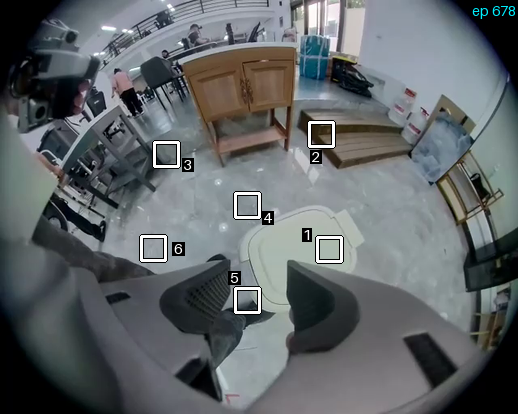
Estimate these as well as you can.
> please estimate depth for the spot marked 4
It's roughly 31.0 inches from the lens.
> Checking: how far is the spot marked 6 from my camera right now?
Its depth is about 27.0 inches.
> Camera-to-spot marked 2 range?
Maybe 36.7 inches.
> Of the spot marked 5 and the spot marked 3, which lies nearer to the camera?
That would be the spot marked 5.
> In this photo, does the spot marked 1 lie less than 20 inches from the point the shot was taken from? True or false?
true
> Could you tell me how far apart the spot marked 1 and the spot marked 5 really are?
Around 20.5 inches, point to point.
